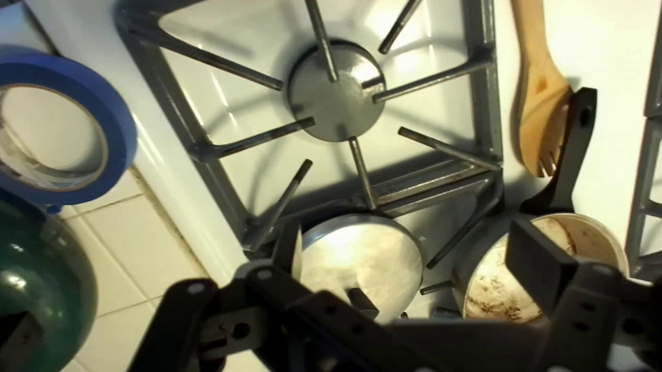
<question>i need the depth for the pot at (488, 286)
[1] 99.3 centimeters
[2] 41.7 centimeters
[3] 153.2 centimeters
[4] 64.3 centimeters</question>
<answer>[2]</answer>
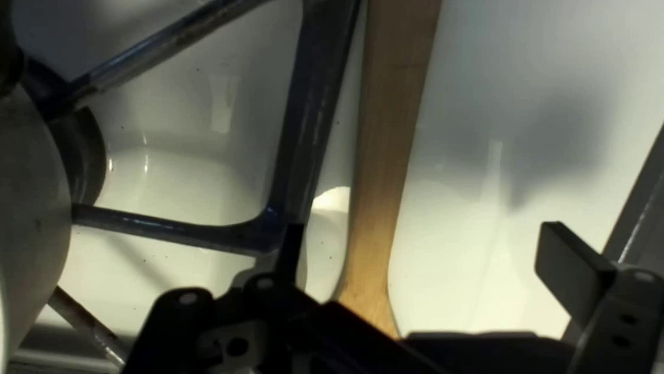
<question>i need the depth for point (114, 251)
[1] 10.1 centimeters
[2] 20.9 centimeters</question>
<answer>[2]</answer>
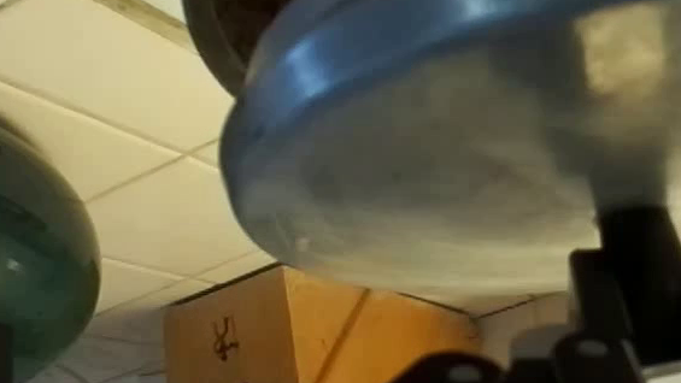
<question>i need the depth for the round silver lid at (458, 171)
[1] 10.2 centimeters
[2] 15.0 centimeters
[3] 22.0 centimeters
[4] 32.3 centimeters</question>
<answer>[2]</answer>
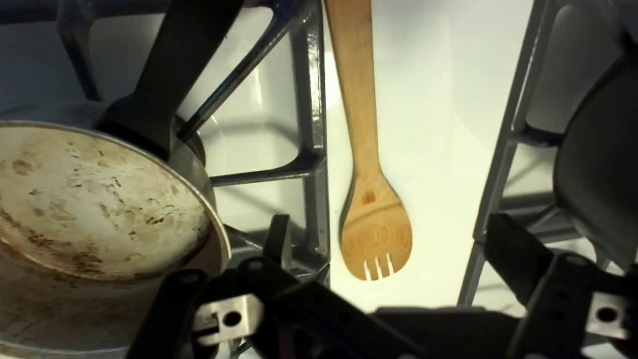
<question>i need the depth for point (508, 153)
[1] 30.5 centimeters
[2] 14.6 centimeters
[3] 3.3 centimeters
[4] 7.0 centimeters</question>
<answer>[1]</answer>
